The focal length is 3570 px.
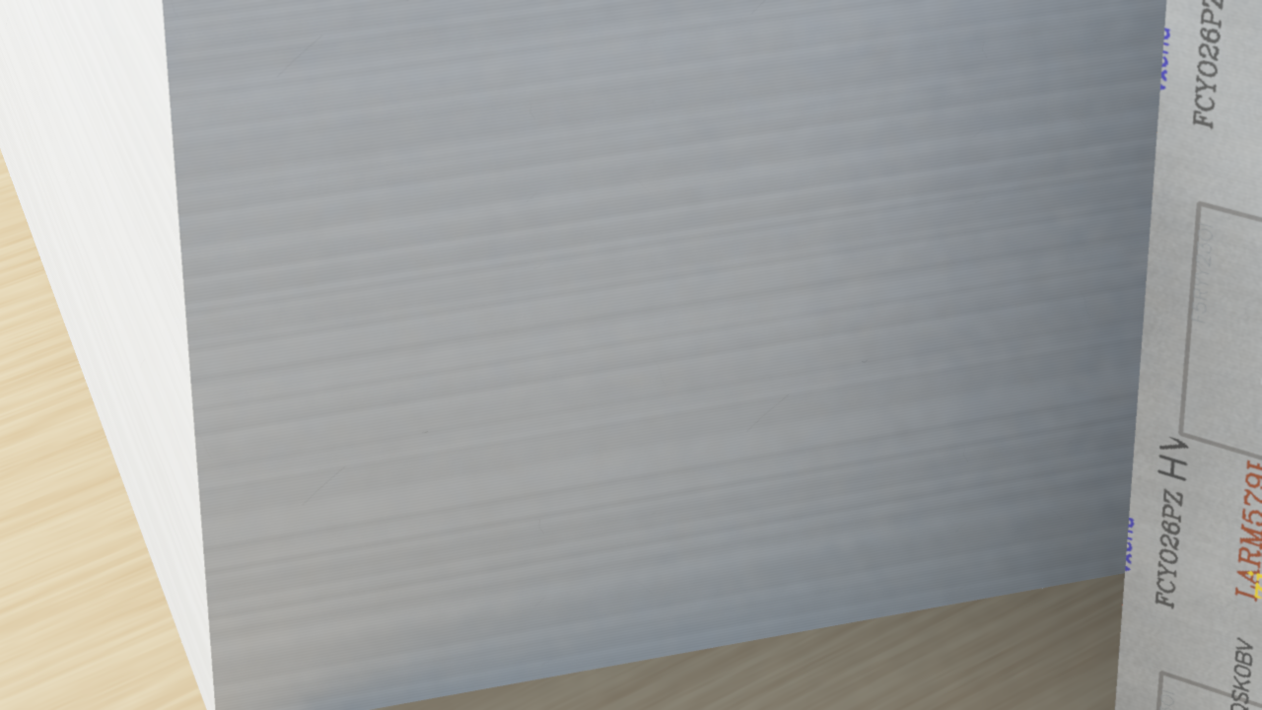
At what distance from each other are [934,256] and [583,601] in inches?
3.68

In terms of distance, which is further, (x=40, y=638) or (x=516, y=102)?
(x=40, y=638)

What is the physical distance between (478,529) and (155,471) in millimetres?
73

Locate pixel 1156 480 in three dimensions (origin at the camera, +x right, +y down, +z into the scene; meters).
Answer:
(0.092, 0.022, 0.625)

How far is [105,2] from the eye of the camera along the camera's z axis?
2.176 feet

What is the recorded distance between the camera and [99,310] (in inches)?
29.35

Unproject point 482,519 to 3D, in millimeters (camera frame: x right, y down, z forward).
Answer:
(-28, 31, 664)

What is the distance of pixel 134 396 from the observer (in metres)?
0.711

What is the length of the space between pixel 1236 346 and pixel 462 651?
0.537 feet

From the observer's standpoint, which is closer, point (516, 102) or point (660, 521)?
point (516, 102)

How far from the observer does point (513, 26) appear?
61.9 centimetres

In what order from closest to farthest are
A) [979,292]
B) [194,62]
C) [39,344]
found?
[194,62], [979,292], [39,344]

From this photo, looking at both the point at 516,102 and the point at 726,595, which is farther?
the point at 726,595

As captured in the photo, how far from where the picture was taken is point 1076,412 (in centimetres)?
69.5

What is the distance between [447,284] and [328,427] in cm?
3.4

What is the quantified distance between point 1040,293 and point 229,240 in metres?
0.159

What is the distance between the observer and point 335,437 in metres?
0.646

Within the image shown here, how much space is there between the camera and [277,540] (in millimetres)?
653

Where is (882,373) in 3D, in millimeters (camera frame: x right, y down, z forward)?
(48, 3, 676)

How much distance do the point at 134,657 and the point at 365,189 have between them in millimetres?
122

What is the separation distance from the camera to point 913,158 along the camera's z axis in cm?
65.6

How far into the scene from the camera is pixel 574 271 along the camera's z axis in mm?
645

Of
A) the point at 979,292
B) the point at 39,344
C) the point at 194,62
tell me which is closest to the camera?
the point at 194,62
